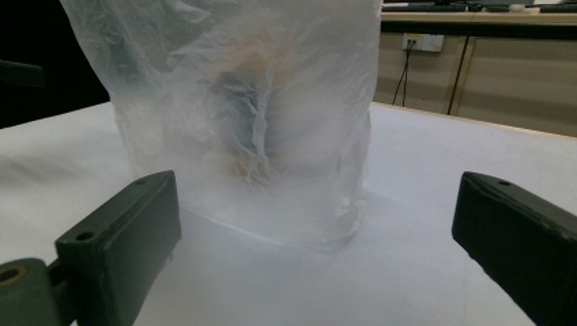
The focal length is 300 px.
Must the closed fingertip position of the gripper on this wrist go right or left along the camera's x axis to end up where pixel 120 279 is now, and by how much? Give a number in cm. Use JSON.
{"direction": "left", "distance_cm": 4.5}

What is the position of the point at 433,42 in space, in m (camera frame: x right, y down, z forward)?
(0.692, -0.572, 1.399)

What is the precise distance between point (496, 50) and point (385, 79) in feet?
1.662

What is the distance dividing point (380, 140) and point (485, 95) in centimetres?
130.9

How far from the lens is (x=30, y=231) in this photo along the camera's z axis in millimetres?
262

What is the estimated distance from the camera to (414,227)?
0.250m

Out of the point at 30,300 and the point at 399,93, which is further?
the point at 399,93

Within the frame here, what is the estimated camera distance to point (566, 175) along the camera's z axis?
1.014ft

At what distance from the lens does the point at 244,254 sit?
0.230 m

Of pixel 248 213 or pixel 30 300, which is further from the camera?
pixel 248 213

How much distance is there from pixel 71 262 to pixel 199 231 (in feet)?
0.669

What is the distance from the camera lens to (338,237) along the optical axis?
24.2 centimetres

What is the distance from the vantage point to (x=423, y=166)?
1.103ft

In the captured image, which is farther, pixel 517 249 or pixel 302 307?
pixel 302 307

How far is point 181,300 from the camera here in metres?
0.197

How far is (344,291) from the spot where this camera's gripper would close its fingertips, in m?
0.122

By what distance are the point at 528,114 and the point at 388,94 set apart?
2.100ft

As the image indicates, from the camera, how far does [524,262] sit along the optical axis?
0.223 ft

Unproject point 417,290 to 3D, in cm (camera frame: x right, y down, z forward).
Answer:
(8.7, 8.6, 19.8)

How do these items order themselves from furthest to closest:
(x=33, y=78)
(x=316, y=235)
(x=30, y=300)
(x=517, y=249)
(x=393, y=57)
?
(x=393, y=57) → (x=33, y=78) → (x=316, y=235) → (x=517, y=249) → (x=30, y=300)

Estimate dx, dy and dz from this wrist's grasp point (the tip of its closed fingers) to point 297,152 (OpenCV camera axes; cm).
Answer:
(-0.3, -1.3, 7.5)

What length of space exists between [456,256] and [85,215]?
1.069ft

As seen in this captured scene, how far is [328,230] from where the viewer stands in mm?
238

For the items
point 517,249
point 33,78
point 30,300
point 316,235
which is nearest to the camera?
point 30,300

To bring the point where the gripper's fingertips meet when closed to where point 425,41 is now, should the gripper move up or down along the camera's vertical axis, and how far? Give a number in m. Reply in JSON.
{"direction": "up", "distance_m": 0.591}

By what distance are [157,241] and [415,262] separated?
19.7 centimetres

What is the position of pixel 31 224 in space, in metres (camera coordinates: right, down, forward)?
(-0.236, 0.057, 0.271)
